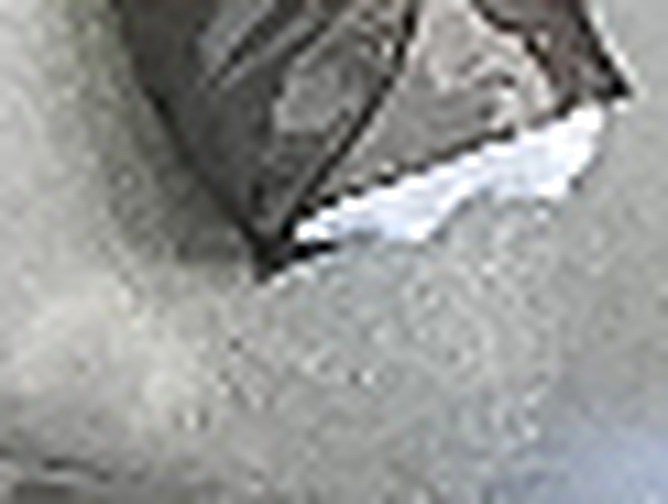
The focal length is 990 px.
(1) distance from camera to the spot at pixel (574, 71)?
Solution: 0.634 metres
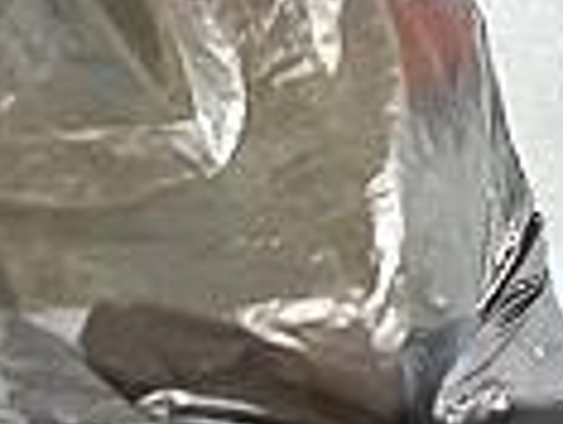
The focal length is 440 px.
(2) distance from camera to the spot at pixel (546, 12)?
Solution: 0.807 metres
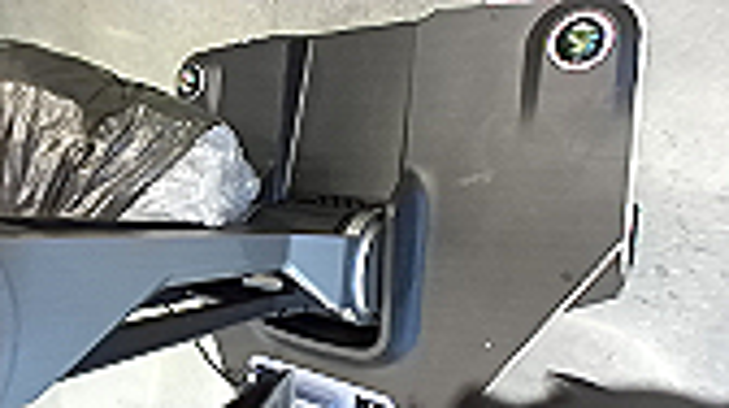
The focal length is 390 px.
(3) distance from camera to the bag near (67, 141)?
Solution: 0.283 metres
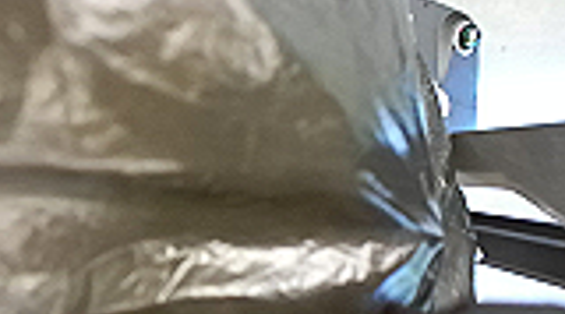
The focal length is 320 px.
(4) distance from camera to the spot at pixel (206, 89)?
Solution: 0.107 metres
